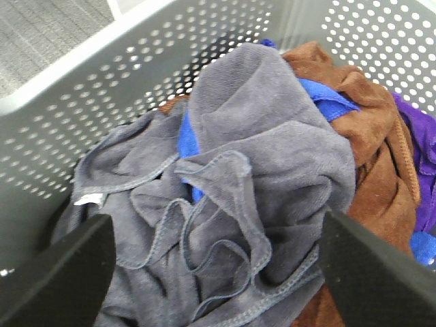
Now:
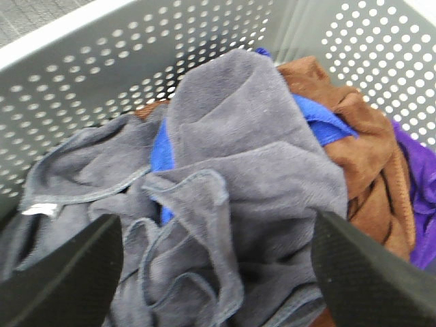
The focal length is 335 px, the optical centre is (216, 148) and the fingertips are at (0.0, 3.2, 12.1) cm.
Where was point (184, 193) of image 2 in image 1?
[212, 172]
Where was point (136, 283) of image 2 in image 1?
[179, 253]
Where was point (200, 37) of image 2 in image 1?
[211, 35]
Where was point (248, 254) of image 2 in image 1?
[272, 220]
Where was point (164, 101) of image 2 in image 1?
[183, 96]
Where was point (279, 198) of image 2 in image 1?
[295, 170]
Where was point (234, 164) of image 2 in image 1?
[252, 144]
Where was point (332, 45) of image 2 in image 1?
[332, 29]
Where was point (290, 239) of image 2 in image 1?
[307, 203]
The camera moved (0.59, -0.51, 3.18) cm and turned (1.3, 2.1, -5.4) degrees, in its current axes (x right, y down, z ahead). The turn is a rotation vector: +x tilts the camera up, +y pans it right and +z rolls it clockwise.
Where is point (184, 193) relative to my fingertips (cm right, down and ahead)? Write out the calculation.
Same point in image 1: (212, 172)
Lens distortion: small
Without the rotation = (212, 172) rotated by (-1.3, -2.1, 5.4) degrees = (197, 179)
Parallax in y = 179 - 193 = -14 px
Pixels from centre = 179 - 148 = 31 px
Depth = (focal length * move down - pixels from centre * move ahead) / parallax = (335 * (-0.51) - 31 * 3.18) / (-14) = (-170.85 - 98.58) / (-14) = -269.43 / (-14) = 19.2 cm
Right of the camera = (x - centre x) * depth / focal length = (184 - 216) * 19.2 / 335 = -1.8 cm
Down from the camera = (y - centre y) * depth / focal length = (193 - 148) * 19.2 / 335 = 2.6 cm
Offset = (right, down, depth) - fingertips = (-1.8, 2.6, 19.2) - (0.0, 3.2, 12.1) = (-1.8, -0.6, 7.1) cm
Between the fingers? no
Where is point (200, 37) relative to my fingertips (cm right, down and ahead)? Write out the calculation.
Same point in image 1: (211, 35)
Lens distortion: small
Without the rotation = (211, 35) rotated by (-1.3, -2.1, 5.4) degrees = (209, 43)
Parallax in x = 209 - 200 = 9 px, too small to triangulate
Depth by eye ~ 24.9 cm
Right of the camera = (x - centre x) * depth / focal length = (200 - 216) * 24.9 / 335 = -1.2 cm
Down from the camera = (y - centre y) * depth / focal length = (37 - 148) * 24.9 / 335 = -8.3 cm
Offset = (right, down, depth) - fingertips = (-1.2, -8.3, 24.9) - (0.0, 3.2, 12.1) = (-1.2, -11.5, 12.8) cm
Between the fingers? no
